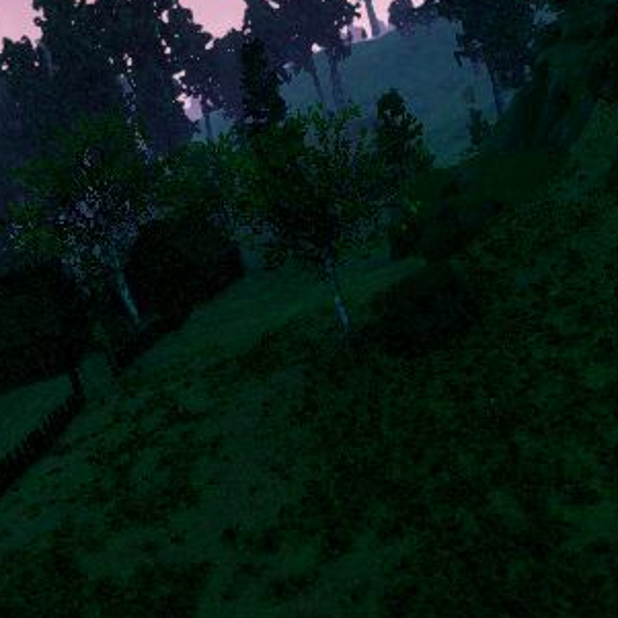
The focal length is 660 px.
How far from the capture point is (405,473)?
19.3 m

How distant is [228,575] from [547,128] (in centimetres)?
3771

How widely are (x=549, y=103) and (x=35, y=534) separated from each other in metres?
40.0

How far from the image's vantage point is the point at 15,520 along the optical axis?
24.6m

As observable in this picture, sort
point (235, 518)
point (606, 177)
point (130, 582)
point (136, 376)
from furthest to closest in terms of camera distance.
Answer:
point (136, 376) → point (606, 177) → point (235, 518) → point (130, 582)

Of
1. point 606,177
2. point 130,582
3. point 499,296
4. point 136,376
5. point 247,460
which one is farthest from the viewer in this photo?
point 136,376

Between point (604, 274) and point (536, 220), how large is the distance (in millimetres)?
7657

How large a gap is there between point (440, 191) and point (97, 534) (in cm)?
3181

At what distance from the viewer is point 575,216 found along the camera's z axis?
29.5m

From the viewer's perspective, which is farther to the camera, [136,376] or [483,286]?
[136,376]

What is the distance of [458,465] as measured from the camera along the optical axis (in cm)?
1852

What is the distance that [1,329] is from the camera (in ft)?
151

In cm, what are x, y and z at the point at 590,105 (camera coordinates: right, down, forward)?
(1629, -1201, 3937)

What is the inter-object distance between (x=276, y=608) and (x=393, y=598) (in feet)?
10.2

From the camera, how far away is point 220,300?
2253 inches

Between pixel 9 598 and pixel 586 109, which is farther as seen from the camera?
pixel 586 109

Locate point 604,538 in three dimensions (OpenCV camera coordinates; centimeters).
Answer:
(584, 455, 1408)

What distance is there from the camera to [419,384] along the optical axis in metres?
23.4

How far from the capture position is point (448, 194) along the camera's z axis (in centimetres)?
4192

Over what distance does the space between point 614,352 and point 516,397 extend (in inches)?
116

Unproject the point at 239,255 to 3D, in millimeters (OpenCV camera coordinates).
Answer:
(-7490, -5680, 67876)

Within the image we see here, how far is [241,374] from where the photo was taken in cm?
3248

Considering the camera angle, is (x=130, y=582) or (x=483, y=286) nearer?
(x=130, y=582)
